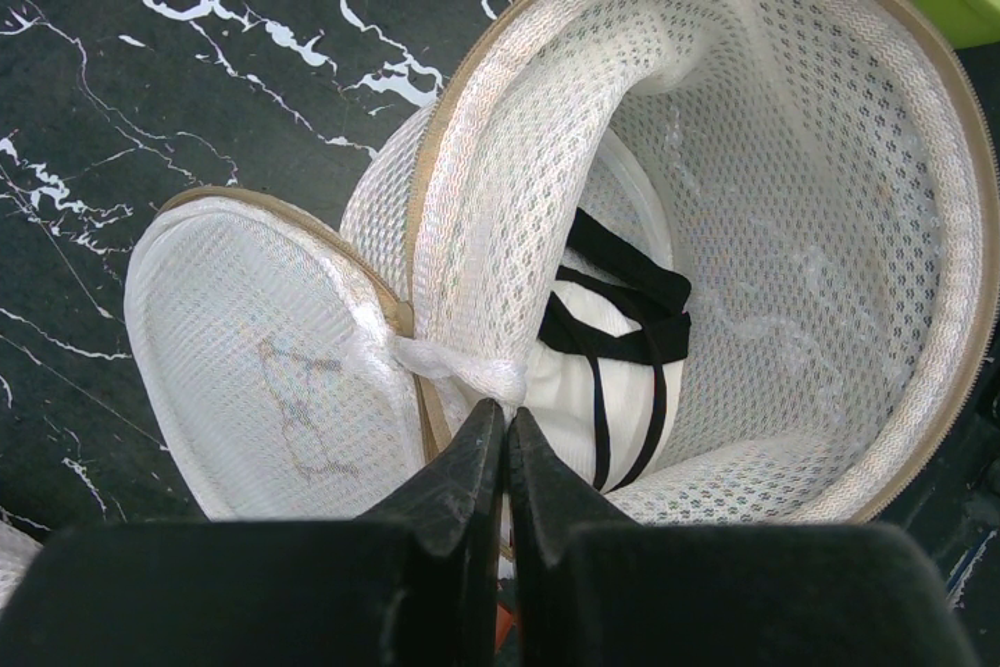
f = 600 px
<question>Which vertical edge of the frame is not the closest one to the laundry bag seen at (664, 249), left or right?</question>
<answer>Left.</answer>
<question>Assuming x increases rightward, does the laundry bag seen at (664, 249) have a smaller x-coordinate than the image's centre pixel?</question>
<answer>No.</answer>
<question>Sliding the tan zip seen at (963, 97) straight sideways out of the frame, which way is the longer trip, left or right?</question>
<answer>Left.</answer>
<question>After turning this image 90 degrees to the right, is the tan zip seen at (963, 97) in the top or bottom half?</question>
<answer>Bottom.</answer>
